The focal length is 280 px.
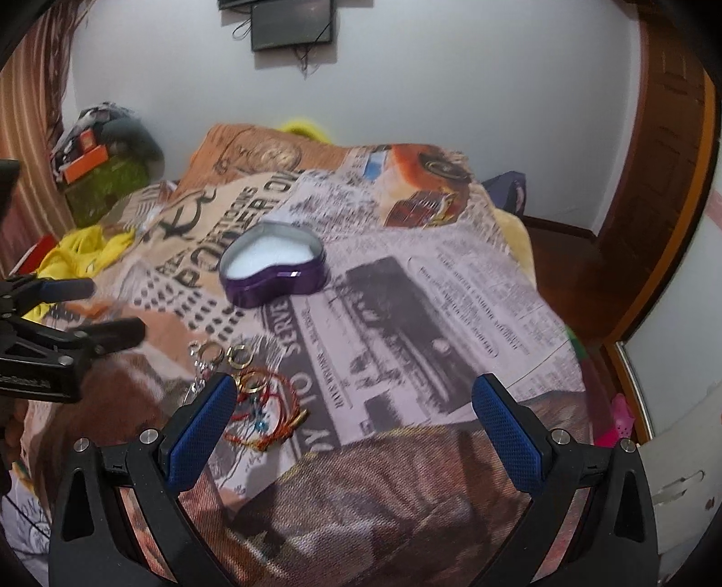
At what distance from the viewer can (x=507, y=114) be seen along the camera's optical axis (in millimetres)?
1101

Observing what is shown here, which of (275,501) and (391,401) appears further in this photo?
(391,401)

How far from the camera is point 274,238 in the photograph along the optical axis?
0.282 m

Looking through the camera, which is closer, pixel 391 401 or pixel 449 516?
pixel 449 516

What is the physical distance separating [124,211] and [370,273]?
44.21 inches

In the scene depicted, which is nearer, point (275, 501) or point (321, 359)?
point (275, 501)

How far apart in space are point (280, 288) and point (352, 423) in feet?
0.448

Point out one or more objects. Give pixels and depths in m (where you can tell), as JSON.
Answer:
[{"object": "bedspread", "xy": [429, 307], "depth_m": 0.228}, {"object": "white cabinet", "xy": [679, 452]}, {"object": "mounted screen", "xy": [293, 20]}]

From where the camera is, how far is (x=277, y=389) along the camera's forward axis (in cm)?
16.8

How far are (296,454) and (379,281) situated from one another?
0.165 metres

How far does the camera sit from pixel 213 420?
8.2 centimetres

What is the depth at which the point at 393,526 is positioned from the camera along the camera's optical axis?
0.102 metres

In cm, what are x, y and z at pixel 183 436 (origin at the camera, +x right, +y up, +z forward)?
(-5.3, -4.3, 6.4)

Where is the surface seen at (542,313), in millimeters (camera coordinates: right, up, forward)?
(179, -18, 235)

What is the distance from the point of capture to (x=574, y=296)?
1.153 metres

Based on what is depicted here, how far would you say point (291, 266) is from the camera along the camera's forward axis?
23.0 cm

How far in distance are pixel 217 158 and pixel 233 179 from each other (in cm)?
13.8

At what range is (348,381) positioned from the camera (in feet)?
0.565
